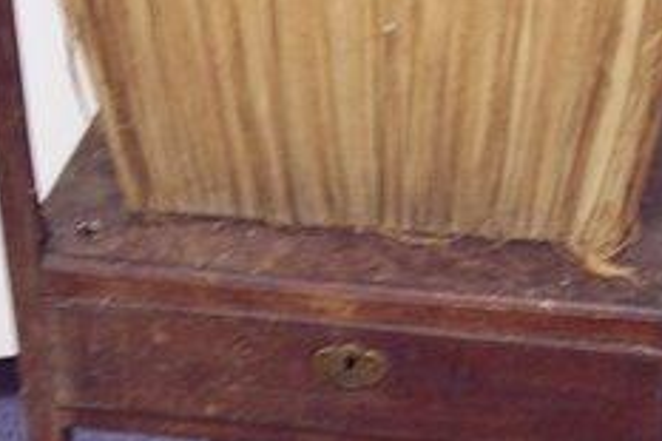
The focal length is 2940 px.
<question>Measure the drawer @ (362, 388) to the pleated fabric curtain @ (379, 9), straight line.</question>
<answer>0.22 metres.</answer>
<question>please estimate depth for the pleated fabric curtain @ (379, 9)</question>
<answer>1.51 metres.</answer>
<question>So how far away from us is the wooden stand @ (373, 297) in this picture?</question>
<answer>1.57 metres.</answer>
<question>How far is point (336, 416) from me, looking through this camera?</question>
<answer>1.62 metres.</answer>
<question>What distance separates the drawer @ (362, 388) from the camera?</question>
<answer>1.61 metres.</answer>
